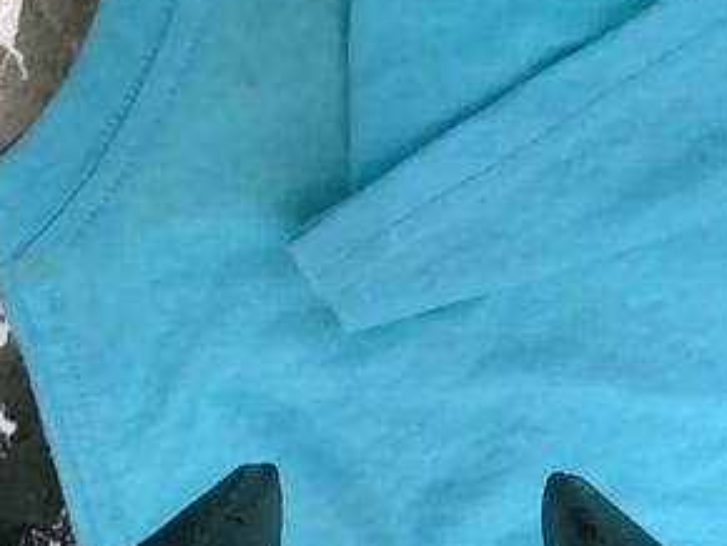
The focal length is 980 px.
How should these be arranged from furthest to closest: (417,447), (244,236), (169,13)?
1. (417,447)
2. (244,236)
3. (169,13)

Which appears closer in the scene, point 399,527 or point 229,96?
point 229,96

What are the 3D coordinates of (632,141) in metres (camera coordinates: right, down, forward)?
(0.064, -0.031, 0.232)

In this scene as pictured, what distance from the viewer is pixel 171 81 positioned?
0.22 m

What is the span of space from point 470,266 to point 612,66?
57mm

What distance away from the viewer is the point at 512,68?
8.90 inches

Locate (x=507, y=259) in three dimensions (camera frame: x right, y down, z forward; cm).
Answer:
(3.6, -0.3, 24.0)

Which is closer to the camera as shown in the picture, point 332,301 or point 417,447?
point 332,301

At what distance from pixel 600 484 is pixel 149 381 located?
12.8 cm

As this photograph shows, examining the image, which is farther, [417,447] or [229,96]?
[417,447]

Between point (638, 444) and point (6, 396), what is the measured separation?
6.55 inches

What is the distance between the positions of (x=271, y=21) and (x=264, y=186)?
3.6 centimetres

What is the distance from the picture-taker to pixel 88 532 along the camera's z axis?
249mm

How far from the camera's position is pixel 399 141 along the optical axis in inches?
8.99

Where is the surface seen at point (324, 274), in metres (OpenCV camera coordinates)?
(-0.009, 0.001, 0.231)

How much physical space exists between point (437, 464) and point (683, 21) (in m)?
0.13

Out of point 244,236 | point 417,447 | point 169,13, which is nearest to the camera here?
point 169,13

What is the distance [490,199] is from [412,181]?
0.065 feet

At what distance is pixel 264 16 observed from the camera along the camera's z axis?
0.21 m

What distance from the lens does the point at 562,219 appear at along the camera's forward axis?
0.24 m

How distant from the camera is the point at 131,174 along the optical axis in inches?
8.73

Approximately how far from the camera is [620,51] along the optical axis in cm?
22.5

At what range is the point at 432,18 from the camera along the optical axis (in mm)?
219
